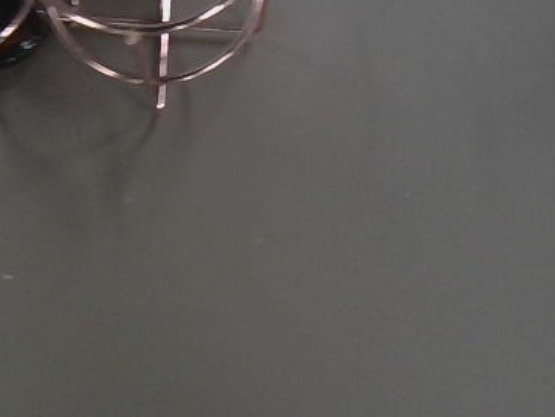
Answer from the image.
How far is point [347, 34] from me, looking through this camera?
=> 33.6 centimeters
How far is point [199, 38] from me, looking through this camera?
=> 32.6 centimeters
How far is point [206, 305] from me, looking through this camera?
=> 31.7 centimeters
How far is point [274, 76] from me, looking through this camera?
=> 33.0 centimeters
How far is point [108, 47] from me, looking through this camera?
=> 32.1 centimeters
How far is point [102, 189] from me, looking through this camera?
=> 31.5 centimeters
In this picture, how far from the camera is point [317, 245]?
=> 32.6 centimeters
